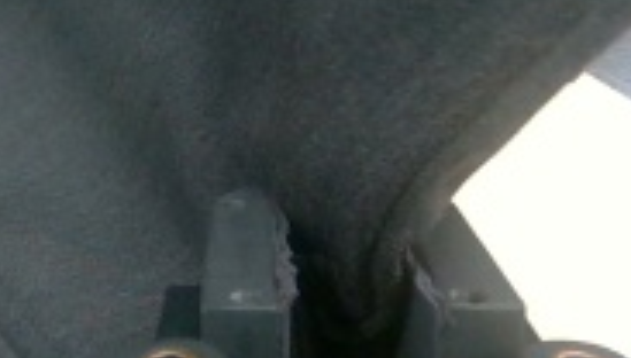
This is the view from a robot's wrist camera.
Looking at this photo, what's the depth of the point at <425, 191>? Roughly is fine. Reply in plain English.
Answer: The estimated depth of the point at <425, 191> from the camera is 89 millimeters.
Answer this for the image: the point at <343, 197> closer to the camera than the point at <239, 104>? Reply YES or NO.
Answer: YES
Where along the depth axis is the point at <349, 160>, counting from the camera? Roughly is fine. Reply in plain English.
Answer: The camera depth at the point at <349, 160> is 94 millimeters.
